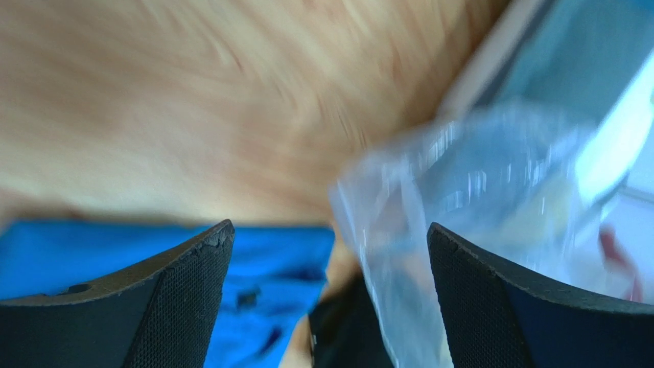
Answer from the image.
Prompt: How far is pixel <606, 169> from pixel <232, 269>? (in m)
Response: 0.392 m

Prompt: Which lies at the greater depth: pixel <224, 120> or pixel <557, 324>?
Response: Pixel <224, 120>

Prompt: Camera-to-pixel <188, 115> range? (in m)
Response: 0.197 m

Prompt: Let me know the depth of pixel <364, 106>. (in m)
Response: 0.299 m

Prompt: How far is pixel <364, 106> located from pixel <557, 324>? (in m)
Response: 0.256 m

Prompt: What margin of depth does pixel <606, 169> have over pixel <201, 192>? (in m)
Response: 0.130 m

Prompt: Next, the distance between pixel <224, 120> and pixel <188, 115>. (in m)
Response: 0.023 m

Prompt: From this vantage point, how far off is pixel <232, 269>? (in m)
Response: 0.247 m

